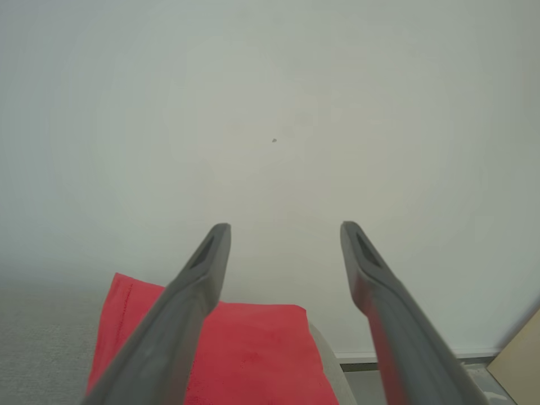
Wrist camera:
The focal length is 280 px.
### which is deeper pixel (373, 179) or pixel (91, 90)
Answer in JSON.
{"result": "pixel (373, 179)"}

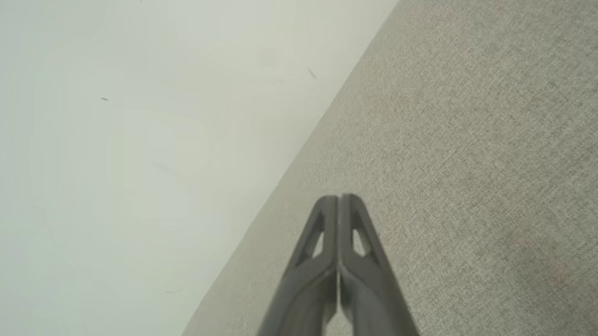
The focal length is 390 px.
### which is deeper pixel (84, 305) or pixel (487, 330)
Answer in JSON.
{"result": "pixel (84, 305)"}

